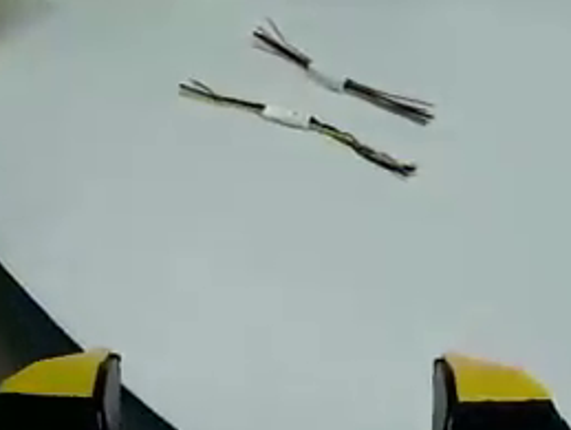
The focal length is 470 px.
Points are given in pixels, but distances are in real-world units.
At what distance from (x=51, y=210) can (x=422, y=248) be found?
229 mm

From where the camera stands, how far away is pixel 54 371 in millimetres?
95

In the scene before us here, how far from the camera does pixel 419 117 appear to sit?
0.979 feet

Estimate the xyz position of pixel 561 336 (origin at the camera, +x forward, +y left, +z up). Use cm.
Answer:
(19.9, -13.7, -6.4)

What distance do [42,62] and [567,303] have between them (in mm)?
470

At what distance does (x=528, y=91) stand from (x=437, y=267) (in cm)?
17.1

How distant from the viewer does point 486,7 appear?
14.94 inches

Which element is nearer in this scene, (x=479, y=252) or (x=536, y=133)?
(x=479, y=252)

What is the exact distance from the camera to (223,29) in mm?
390

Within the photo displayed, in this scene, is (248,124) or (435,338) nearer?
(435,338)

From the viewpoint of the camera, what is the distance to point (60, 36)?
0.43 metres

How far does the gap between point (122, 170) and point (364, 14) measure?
0.25m

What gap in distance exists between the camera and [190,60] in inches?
14.33

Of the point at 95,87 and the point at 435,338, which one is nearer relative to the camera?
the point at 435,338

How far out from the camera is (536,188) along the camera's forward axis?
10.00 inches

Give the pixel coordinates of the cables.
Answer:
[292,115]

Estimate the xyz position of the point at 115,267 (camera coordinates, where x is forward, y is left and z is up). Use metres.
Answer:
(0.250, 0.095, -0.031)

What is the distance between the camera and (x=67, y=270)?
25.1cm
